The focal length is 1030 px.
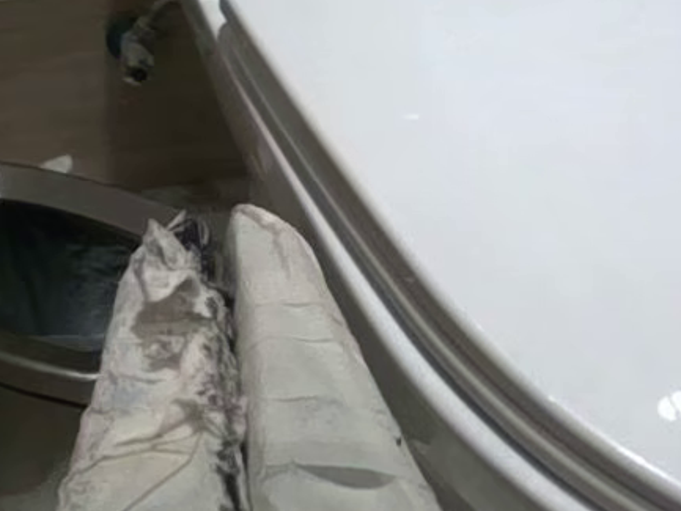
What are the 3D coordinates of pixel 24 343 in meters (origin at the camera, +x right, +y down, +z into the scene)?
(-0.202, 0.056, 0.644)

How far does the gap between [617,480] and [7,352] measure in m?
0.371

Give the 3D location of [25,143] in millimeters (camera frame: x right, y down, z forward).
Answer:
(-353, -128, 1139)

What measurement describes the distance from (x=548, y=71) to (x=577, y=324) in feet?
0.610

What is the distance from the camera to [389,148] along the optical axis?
21.83 inches

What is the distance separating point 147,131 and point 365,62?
600 mm

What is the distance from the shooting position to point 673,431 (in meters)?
0.434

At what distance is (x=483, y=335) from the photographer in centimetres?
46.5

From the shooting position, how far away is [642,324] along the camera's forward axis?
47.3 cm

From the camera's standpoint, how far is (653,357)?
1.509 feet

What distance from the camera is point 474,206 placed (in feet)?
1.717

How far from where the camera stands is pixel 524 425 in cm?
45.2

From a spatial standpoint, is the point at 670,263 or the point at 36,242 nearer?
the point at 670,263

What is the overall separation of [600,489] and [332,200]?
0.202 meters

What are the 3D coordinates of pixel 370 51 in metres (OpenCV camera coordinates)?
(0.015, -0.116, 0.611)

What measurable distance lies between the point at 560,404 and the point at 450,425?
0.170 ft

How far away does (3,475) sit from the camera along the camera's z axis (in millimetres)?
724

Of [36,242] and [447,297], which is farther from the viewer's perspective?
[36,242]

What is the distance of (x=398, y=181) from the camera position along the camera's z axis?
21.09 inches

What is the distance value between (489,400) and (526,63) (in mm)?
225
